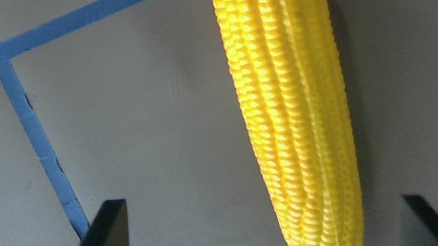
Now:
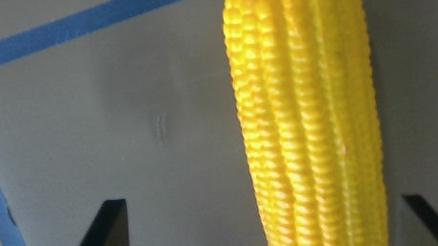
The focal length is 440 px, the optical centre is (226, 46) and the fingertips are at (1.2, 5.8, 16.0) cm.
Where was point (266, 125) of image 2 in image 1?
[248, 73]
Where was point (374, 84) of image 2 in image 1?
[336, 39]
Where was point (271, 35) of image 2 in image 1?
[246, 3]
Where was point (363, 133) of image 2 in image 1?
[324, 76]
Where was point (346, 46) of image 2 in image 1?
[305, 7]
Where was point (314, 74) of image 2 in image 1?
[281, 31]
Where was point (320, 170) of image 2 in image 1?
[291, 105]
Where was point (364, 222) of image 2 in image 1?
[331, 146]
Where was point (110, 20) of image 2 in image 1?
[127, 3]
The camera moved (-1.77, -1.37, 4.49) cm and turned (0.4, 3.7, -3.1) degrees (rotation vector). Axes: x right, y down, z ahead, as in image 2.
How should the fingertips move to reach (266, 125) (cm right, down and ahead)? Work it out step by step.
Match in image 1: (248, 73)
Lens distortion: small
Corrected for the turn = (248, 73) rotated by (-0.4, -3.7, 3.1) degrees = (218, 76)
Shift in y = 76 − 125 = -49 px
Pixels from centre = 76 − 46 = 30 px
Depth = (focal length × move down − pixels from centre × move ahead) / shift = (440 × (-1.37) − 30 × 4.49) / (-49) = (-602.8 − 134.7) / (-49) = -737.5 / (-49) = 15.1 cm
Right of the camera = (x − centre x) × depth / focal length = (266 − 226) × 15.1 / 440 = 1.4 cm
Down from the camera = (y − centre y) × depth / focal length = (125 − 46) × 15.1 / 440 = 2.7 cm
From the fingertips = (right, down, depth) − fingertips = (1.4, 2.7, 15.1) − (1.2, 5.8, 16.0) = (0.2, -3.1, -0.9) cm
Between the fingers? no
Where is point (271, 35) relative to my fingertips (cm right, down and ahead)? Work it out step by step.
Match in image 1: (246, 3)
Lens distortion: small
Corrected for the turn = (246, 3) rotated by (-0.4, -3.7, 3.1) degrees = (220, 7)
Shift in x = 220 − 271 = -51 px
Pixels from centre = 220 − 226 = -6 px
Depth = (focal length × move right − pixels from centre × move ahead) / shift = (440 × (-1.77) − (-6) × 4.49) / (-51) = (-778.8 − (-26.94)) / (-51) = -751.86 / (-51) = 14.7 cm
Right of the camera = (x − centre x) × depth / focal length = (271 − 226) × 14.7 / 440 = 1.5 cm
Down from the camera = (y − centre y) × depth / focal length = (35 − 46) × 14.7 / 440 = -0.4 cm
From the fingertips = (right, down, depth) − fingertips = (1.5, -0.4, 14.7) − (1.2, 5.8, 16.0) = (0.3, -6.2, -1.3) cm
Between the fingers? no
